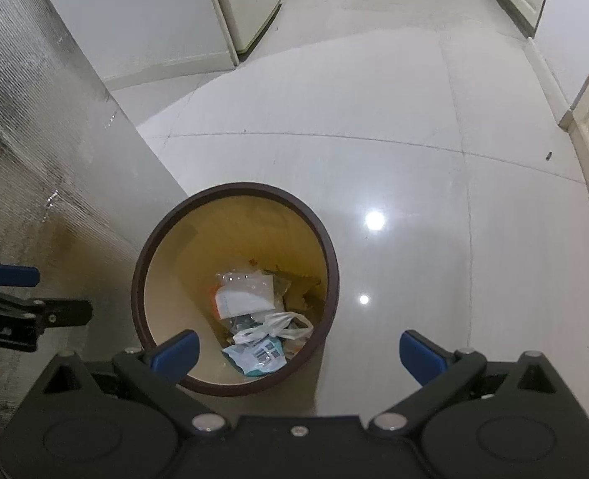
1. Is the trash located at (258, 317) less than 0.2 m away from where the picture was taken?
No
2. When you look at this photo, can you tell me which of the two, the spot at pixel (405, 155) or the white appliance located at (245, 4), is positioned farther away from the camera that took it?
The white appliance located at (245, 4)
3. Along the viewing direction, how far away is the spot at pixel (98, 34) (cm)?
75.2 cm
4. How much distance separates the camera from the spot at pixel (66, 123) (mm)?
287 mm
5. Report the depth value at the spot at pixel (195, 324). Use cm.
44.9 cm
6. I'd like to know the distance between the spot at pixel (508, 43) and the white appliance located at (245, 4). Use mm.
1008 mm
